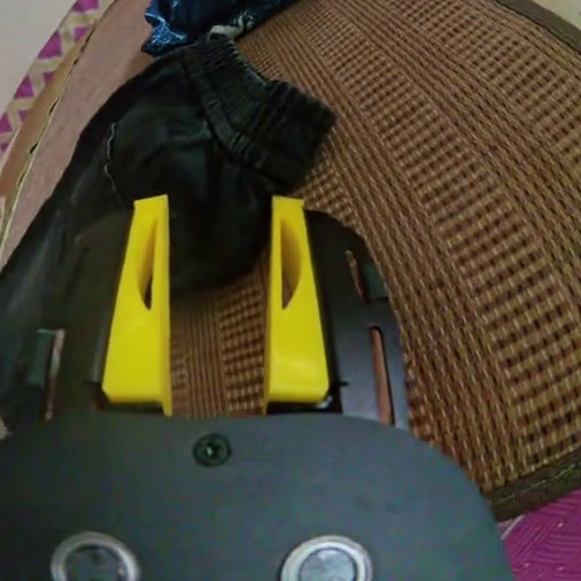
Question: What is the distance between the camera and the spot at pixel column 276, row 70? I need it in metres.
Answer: 0.23 m

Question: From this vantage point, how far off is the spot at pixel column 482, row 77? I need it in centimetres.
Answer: 14 cm

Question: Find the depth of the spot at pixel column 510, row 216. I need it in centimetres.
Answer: 13 cm

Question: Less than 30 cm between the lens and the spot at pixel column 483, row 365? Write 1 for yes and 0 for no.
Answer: 1

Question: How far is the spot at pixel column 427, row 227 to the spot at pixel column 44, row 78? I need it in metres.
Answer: 2.28 m

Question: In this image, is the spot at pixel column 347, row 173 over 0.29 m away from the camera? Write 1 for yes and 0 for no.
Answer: 0

